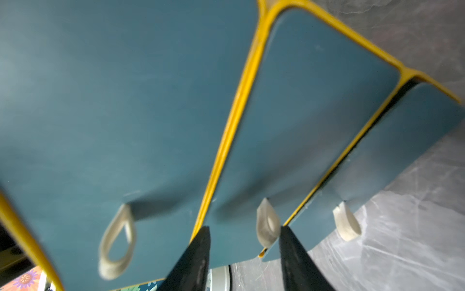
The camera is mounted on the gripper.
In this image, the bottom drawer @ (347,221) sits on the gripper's right.
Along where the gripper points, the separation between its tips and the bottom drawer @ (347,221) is 18 millimeters.
